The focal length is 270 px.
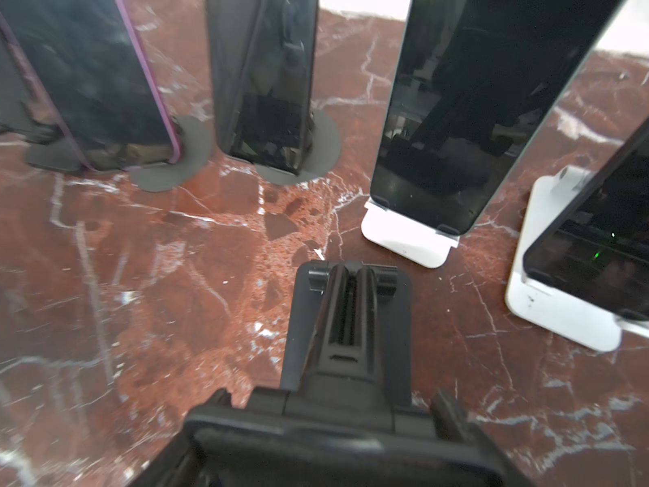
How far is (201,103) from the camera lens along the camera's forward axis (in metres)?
0.29

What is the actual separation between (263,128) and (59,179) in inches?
9.00

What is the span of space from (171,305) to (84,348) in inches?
2.67

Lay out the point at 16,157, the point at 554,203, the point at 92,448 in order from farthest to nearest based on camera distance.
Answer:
1. the point at 16,157
2. the point at 554,203
3. the point at 92,448

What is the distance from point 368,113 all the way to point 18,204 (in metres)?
0.34

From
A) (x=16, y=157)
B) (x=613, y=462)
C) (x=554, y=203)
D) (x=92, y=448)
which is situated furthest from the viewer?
(x=16, y=157)

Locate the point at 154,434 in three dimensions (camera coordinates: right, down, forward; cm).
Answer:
(-11.1, 11.6, 18.0)

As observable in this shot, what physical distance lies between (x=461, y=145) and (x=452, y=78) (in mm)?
31

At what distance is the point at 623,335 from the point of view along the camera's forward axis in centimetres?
17.2

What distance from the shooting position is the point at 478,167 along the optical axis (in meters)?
0.14

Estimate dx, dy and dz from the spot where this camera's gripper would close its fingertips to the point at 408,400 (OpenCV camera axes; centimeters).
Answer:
(4.2, 2.6, 4.8)

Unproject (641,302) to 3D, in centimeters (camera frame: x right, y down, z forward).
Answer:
(16.8, 2.9, 14.1)

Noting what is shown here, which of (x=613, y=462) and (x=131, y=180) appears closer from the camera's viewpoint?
(x=613, y=462)

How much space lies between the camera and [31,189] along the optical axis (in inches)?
10.65

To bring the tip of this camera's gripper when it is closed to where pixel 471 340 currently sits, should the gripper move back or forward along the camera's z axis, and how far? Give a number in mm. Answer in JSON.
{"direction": "forward", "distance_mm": 87}

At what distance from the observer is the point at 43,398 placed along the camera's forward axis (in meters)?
0.20

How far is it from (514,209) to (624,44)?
0.25 m

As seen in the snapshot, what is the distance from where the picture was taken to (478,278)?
0.20 m

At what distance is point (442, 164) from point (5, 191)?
395mm

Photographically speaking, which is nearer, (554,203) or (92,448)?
(92,448)

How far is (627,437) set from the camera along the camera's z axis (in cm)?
15.4

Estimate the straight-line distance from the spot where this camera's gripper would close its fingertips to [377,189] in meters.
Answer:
0.13

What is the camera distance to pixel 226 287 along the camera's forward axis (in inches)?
8.38

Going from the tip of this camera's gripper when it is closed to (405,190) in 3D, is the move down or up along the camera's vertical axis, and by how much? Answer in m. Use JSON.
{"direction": "up", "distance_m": 0.083}

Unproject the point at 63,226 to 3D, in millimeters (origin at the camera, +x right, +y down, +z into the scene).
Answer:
(-233, -14, 250)

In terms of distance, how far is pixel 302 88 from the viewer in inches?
6.89

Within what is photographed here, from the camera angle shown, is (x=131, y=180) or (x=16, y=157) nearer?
(x=131, y=180)
